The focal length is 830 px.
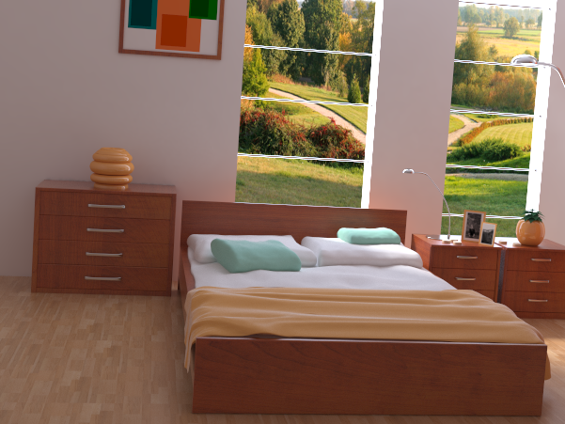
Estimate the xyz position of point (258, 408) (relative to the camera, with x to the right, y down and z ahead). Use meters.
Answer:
(-0.10, 0.76, 3.29)

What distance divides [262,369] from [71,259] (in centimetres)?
202

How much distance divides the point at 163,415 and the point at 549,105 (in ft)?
11.9

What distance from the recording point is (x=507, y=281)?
16.5 ft

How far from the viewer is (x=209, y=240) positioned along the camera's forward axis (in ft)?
15.4

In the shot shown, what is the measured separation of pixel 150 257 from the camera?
4.97 m

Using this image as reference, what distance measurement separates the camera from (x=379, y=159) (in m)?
5.51

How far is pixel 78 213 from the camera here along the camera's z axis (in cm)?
487

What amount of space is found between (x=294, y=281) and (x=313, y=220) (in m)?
1.09

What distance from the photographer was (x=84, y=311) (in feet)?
15.0

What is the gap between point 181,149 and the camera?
209 inches

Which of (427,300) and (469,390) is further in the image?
(427,300)

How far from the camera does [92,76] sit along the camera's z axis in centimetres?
516

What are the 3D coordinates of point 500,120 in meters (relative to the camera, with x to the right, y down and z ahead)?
(1.96, -0.82, 7.49)

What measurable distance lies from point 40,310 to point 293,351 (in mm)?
1839

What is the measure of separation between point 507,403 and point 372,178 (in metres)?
2.33

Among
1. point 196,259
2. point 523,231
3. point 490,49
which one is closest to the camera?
point 196,259

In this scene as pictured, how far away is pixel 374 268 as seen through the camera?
4.70 metres

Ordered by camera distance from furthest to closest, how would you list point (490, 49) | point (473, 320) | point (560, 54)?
point (490, 49) → point (560, 54) → point (473, 320)

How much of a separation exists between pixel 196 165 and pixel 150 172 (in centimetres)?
30

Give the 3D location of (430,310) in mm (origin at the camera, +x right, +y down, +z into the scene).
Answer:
(651, 433, 3724)

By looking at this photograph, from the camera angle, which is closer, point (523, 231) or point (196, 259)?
point (196, 259)
